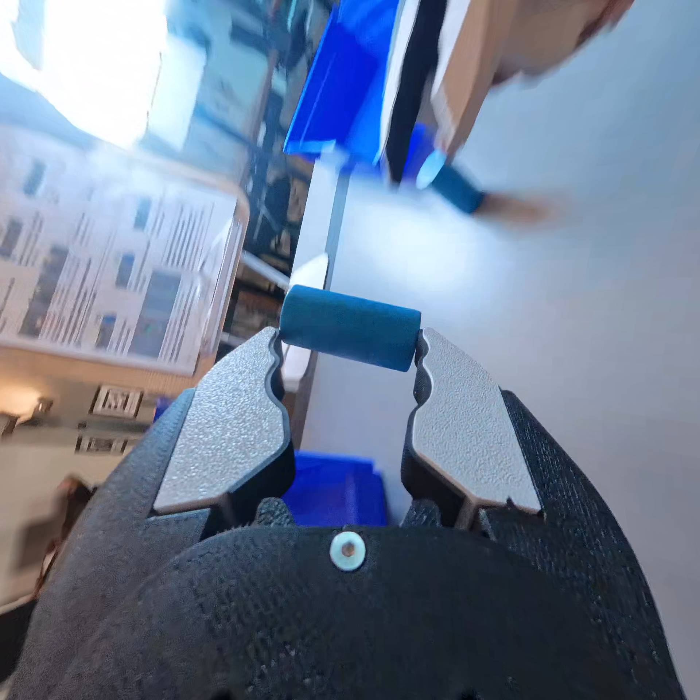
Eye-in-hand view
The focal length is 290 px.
The range from the camera to the surface at 380,82 is 51 centimetres.
The range from the camera to the surface at 340,439 is 38 centimetres.
The range from the camera to the surface at 275,74 is 371 centimetres.
The range from the camera to the surface at 520,136 is 26 centimetres.
The range from the camera to the surface at 689,77 is 18 centimetres.
